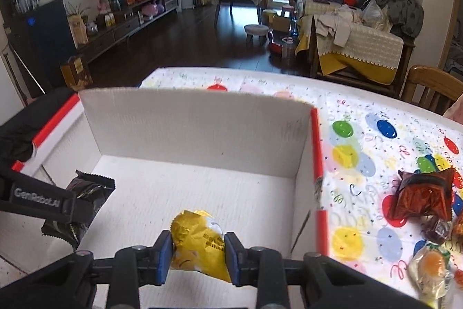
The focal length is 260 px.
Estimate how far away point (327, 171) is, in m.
0.30
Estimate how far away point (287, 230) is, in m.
0.26
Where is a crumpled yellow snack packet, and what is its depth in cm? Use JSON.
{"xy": [199, 242], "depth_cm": 12.7}
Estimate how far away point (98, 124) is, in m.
0.31
